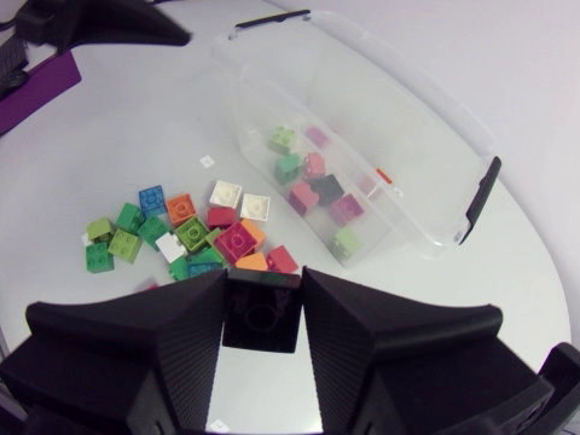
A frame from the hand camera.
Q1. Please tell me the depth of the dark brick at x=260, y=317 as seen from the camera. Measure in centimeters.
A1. 10.3

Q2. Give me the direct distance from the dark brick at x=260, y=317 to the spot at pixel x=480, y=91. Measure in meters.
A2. 0.576

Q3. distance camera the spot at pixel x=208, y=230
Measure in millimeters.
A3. 300

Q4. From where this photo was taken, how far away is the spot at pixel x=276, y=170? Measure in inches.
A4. 12.7

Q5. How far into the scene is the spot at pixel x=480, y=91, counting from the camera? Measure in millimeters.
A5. 409

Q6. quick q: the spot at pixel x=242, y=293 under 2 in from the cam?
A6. No.

